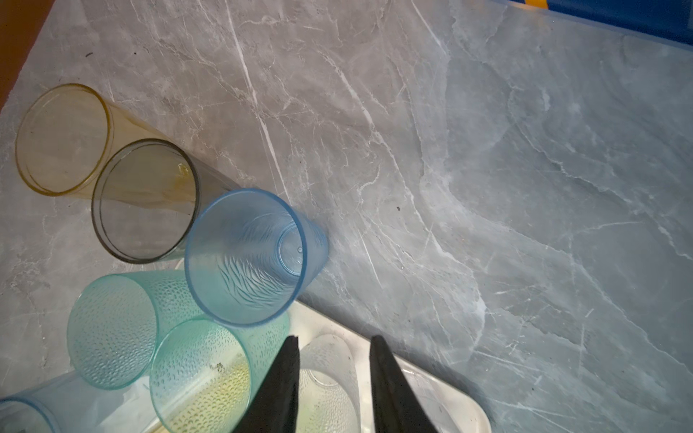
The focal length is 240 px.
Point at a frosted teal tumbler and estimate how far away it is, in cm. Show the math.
Location: (128, 309)
Endpoints: (90, 283), (156, 347)
Size in the image = sqrt((156 - 90)^2 + (347 - 283)^2) = 92 px
True size ≈ 7.3 cm
Distance = focal length * true size / size in the image = 240 * 7.3 / 92 = 19.0 cm
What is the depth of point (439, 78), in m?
0.30
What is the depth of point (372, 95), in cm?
30.7
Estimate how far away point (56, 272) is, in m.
0.33
